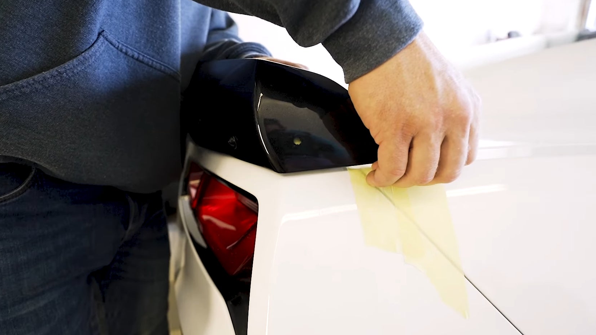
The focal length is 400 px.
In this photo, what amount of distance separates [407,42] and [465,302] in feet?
0.93

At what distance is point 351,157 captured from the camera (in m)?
0.44

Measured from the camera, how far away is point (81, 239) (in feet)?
2.01

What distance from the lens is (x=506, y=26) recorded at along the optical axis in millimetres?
1351

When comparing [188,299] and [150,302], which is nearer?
[188,299]

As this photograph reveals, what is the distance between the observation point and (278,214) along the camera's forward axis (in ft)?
1.30

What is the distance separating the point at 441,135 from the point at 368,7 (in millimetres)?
142

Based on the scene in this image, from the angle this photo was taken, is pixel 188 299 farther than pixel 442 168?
Yes

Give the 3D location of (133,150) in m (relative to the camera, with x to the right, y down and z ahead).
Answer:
(-0.23, -0.02, 0.57)

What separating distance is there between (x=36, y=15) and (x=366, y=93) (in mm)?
350

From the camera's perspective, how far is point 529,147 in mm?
521

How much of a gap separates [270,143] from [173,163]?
31 cm

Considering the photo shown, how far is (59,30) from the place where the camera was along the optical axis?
1.42 feet

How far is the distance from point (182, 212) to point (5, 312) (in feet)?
0.97

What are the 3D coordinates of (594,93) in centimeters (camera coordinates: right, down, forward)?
(48, -12, 67)

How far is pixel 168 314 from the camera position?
1.09 metres

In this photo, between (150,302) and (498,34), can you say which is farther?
(498,34)

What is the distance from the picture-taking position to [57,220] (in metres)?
0.58

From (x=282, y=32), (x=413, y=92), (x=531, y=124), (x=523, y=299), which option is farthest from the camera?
(x=282, y=32)

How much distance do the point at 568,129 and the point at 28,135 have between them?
0.71 meters

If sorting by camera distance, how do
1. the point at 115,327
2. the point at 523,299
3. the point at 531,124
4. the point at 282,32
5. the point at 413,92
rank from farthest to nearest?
the point at 282,32 → the point at 115,327 → the point at 531,124 → the point at 523,299 → the point at 413,92

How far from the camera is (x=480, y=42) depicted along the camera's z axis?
53.9 inches

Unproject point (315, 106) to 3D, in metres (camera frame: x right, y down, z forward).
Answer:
(0.02, -0.07, 0.44)
